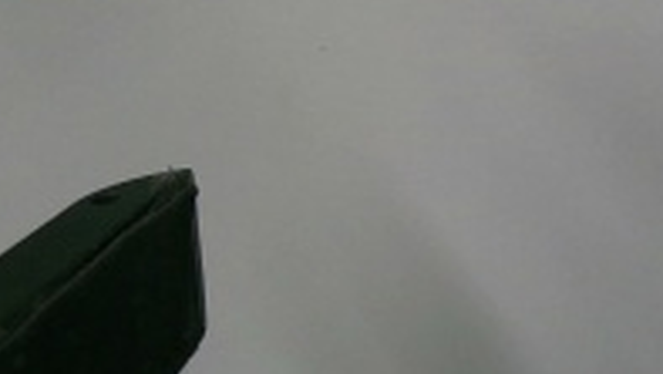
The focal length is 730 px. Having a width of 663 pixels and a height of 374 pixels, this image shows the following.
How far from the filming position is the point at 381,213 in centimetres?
18.0

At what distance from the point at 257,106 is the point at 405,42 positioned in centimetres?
4.5

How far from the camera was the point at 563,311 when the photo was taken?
15.2 cm

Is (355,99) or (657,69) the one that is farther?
(355,99)

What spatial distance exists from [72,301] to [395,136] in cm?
12.8

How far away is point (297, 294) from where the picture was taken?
17.6cm

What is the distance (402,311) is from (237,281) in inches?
1.65

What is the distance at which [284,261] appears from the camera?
0.596 feet

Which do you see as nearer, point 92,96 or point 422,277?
point 422,277

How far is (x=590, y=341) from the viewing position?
146 millimetres

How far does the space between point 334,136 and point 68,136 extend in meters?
0.081

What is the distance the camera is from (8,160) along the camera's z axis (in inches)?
9.09

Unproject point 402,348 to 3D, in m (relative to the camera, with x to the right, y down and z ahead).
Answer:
(0.016, 0.035, 0.160)

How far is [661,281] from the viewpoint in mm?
148

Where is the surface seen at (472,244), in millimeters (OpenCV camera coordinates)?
(33, 13, 167)

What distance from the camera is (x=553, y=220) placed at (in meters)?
0.163

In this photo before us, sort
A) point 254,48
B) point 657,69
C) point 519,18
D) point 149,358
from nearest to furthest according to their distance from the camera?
1. point 149,358
2. point 657,69
3. point 519,18
4. point 254,48

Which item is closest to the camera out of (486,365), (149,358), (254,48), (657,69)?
(149,358)

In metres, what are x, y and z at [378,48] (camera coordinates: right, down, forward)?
(0.014, -0.040, 0.210)

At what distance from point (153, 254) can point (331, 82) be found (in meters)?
0.131

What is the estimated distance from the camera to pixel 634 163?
0.164 metres

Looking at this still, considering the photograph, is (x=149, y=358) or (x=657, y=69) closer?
(x=149, y=358)

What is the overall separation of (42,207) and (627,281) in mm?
155
